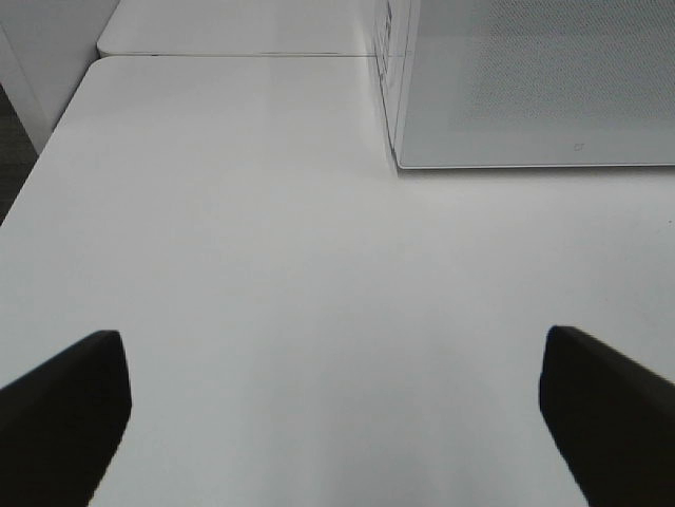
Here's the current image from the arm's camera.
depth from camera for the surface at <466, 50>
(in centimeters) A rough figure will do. about 42 cm
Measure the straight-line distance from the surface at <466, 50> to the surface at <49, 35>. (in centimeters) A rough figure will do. about 46 cm
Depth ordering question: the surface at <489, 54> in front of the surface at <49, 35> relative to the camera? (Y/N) Y
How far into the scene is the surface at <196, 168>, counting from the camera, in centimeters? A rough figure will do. about 53 cm
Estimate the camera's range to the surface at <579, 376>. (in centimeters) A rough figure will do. about 11 cm
